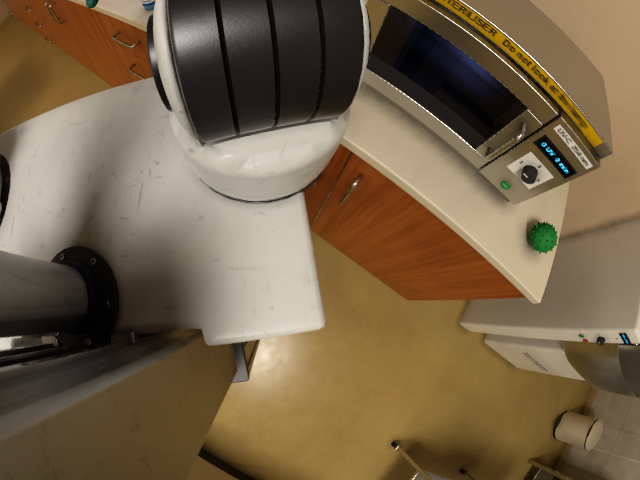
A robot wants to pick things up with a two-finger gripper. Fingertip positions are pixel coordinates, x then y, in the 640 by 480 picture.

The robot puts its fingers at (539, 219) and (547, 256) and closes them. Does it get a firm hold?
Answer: Yes

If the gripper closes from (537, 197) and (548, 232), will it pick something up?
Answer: No

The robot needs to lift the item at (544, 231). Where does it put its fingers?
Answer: [[539, 219], [547, 256]]

